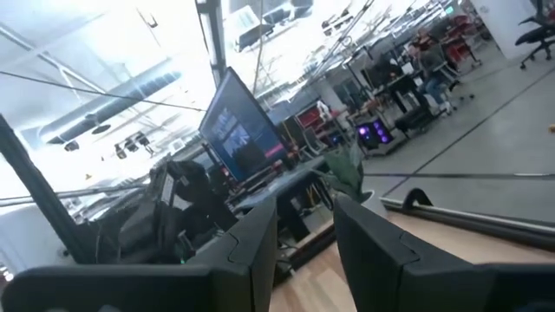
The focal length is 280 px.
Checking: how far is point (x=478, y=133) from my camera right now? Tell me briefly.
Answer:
Roughly 3.25 m from the viewpoint.
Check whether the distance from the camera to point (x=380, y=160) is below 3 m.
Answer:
No
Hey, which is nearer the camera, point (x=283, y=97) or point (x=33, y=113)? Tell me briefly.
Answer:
I'd say point (x=33, y=113).
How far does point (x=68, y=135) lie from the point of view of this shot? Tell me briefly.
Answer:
Its depth is about 3.82 m.
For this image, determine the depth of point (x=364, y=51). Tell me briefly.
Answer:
4.88 m or so.
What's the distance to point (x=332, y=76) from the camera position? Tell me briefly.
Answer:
Close to 4.82 m.
